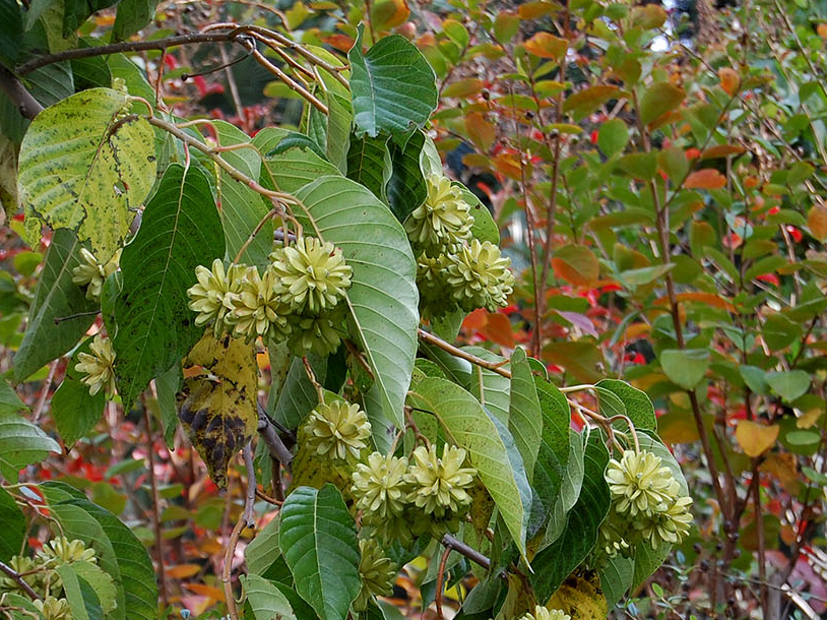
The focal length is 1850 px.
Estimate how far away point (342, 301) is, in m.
0.937
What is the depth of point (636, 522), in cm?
98.0
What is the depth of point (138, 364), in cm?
99.2
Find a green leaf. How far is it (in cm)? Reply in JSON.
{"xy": [372, 289], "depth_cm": 93.5}
